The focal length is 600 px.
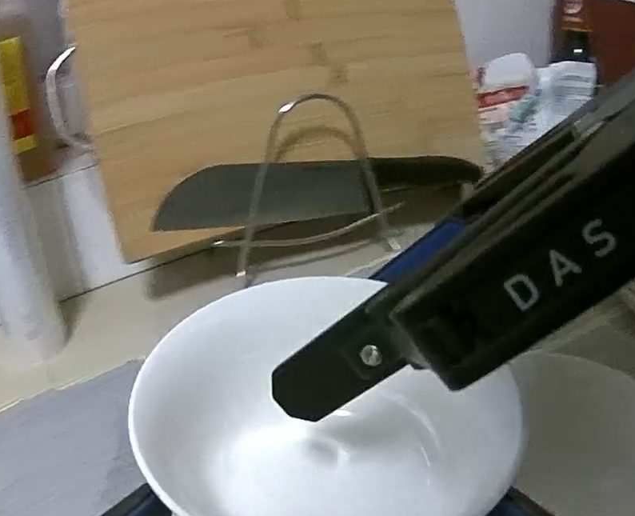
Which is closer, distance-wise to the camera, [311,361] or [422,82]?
[311,361]

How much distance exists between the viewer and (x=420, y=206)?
61.0 cm

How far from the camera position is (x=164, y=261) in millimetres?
533

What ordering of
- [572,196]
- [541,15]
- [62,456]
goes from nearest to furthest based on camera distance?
[572,196]
[62,456]
[541,15]

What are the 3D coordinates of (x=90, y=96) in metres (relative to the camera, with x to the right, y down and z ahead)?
(-0.160, -0.119, 0.393)

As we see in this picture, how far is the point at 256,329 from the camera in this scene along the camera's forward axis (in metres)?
0.194

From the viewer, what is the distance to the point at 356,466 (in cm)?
18.3

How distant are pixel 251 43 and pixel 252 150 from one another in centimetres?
8.7

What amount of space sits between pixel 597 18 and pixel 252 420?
2.002 feet

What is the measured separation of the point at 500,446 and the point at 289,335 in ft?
0.265

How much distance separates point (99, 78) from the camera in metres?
0.394

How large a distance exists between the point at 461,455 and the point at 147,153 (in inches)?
12.88

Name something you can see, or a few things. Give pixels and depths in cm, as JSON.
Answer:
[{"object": "bamboo cutting board", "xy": [274, 70], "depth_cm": 45.7}, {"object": "white bowl", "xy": [326, 446], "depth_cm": 19.1}]

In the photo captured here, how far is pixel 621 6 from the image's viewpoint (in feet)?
1.895

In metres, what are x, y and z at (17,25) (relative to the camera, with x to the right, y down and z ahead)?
(-0.234, -0.192, 0.403)

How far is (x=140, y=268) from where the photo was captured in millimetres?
521

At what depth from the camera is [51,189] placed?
452 mm

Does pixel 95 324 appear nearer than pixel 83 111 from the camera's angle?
No
